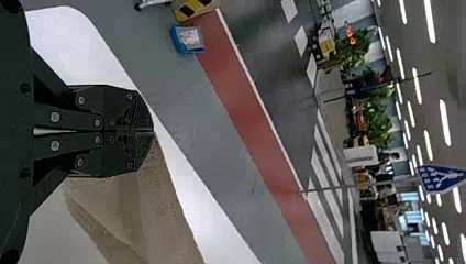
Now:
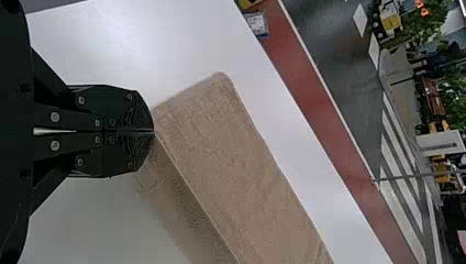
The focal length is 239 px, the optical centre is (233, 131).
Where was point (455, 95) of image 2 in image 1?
[375, 114]
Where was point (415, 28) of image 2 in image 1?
[346, 53]
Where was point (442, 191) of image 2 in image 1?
[361, 198]
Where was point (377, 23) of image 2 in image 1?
[316, 45]
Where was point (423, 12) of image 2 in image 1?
[352, 41]
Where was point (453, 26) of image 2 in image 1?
[374, 56]
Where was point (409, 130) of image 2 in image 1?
[338, 143]
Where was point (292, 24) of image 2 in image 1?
[232, 41]
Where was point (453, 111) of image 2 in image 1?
[372, 128]
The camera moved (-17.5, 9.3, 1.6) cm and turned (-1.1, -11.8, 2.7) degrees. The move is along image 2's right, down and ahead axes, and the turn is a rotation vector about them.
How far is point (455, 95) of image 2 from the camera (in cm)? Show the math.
In image 1: (375, 114)
Lens distortion: small
Without the rotation = (375, 114) rotated by (1.1, 11.8, -2.7) degrees = (451, 97)
Parallax in x = 451 - 455 = -4 px, too small to triangulate
Depth by eye ~ 918.1 cm
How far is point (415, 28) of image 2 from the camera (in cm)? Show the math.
In image 1: (346, 53)
Lens distortion: small
Without the rotation = (346, 53) rotated by (1.1, 11.8, -2.7) degrees = (410, 30)
Parallax in x = 410 - 415 = -5 px, too small to triangulate
Depth by eye ~ 721.2 cm
